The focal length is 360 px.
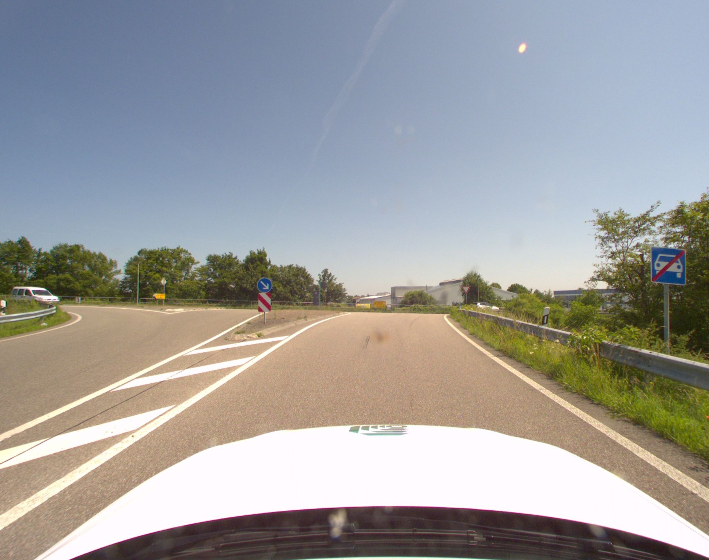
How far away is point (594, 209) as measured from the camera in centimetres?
1371

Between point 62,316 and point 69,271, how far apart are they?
40204mm

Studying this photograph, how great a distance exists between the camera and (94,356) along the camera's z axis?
888cm

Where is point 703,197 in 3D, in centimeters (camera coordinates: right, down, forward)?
(1032, -240, 1003)

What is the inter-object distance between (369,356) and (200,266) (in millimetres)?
54561

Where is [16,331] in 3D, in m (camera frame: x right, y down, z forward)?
(-12.88, 1.98, 14.31)

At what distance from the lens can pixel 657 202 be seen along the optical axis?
12530 millimetres

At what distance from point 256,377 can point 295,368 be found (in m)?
0.87

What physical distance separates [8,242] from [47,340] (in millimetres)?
58478

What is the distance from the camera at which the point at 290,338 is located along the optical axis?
37.3 feet

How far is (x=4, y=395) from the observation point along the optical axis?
5646 millimetres

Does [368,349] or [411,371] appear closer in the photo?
[411,371]

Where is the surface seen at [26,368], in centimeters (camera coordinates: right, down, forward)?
(-673, 181, 768)

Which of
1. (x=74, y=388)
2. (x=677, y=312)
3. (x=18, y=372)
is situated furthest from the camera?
(x=677, y=312)

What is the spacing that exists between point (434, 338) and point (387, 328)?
3.12 metres

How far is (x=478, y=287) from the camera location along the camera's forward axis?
185 ft

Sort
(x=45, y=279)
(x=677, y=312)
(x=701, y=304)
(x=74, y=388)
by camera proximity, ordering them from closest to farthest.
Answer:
(x=74, y=388), (x=701, y=304), (x=677, y=312), (x=45, y=279)

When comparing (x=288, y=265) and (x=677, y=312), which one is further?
(x=288, y=265)

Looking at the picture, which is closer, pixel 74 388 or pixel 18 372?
pixel 74 388

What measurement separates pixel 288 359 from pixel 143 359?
10.9ft

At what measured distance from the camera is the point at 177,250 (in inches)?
2208

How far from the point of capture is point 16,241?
177 feet

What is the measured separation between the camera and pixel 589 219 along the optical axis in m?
13.4
